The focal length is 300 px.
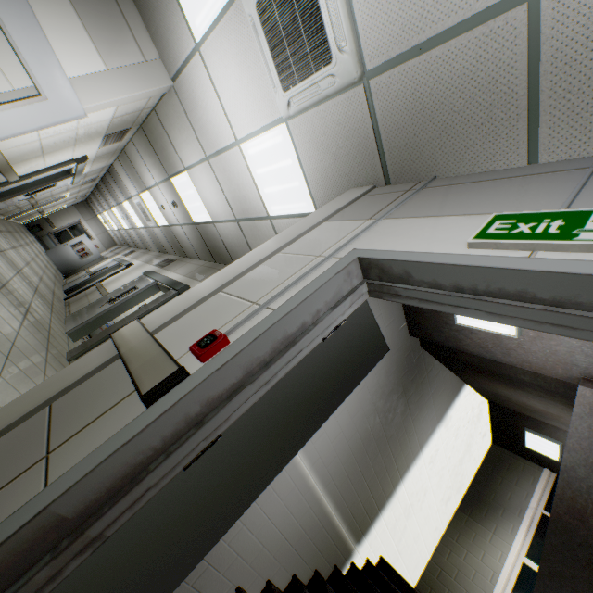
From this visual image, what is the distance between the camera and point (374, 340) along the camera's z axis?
5.50 ft

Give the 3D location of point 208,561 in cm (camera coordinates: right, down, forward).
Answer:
(-67, 201, 225)

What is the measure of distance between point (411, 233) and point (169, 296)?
17.5 ft

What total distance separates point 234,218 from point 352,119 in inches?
115

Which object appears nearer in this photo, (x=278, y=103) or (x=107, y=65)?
(x=278, y=103)

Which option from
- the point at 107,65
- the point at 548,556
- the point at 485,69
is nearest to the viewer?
the point at 485,69

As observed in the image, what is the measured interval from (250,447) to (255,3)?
3219mm

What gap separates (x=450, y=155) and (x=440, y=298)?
1.34 m

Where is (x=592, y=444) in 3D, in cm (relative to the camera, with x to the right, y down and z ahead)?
(223, 111, 223)

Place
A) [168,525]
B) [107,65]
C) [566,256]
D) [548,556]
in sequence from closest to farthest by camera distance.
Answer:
[566,256] → [168,525] → [548,556] → [107,65]

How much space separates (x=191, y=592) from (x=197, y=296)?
2.23 metres

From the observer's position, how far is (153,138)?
18.0 feet

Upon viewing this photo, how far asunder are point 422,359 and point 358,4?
11.6 feet

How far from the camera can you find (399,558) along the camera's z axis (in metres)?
4.38

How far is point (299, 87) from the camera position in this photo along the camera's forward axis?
254cm

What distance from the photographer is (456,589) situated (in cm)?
472

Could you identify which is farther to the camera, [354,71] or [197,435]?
[354,71]

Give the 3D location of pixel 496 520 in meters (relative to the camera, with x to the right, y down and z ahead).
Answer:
(3.53, 3.95, 5.24)

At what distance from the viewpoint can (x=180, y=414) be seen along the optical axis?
106 cm

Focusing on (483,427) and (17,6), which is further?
(483,427)

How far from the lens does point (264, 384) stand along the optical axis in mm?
1238

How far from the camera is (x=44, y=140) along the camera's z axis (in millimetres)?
4145

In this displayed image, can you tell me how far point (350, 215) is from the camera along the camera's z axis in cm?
222
